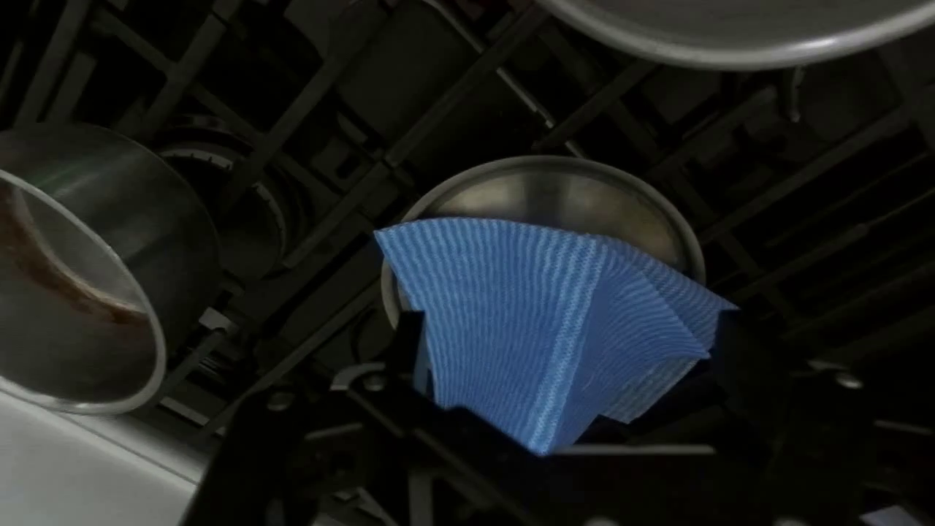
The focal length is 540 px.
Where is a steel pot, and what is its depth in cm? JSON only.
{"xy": [108, 238], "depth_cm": 23.0}
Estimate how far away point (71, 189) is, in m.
0.231
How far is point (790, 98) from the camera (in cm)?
25.6
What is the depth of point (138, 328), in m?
0.343
